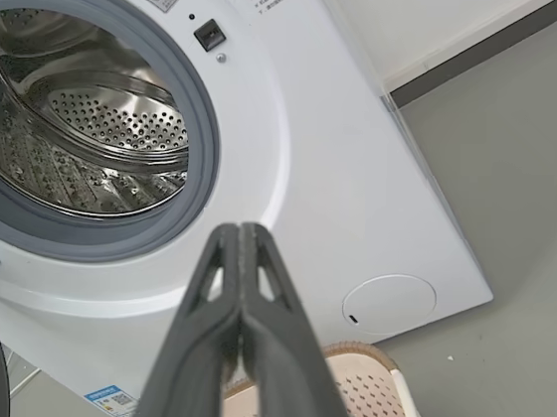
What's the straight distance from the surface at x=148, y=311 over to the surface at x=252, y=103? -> roughly 32.0 centimeters
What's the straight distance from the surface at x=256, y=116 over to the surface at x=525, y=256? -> roughly 43.9 centimeters
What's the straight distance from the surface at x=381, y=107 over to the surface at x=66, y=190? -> roughly 60.8 centimeters
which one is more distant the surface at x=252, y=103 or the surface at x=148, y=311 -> the surface at x=148, y=311
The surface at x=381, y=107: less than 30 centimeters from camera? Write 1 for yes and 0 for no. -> 0
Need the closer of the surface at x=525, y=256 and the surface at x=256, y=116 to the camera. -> the surface at x=256, y=116
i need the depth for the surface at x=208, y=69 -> roughly 46.2 centimeters
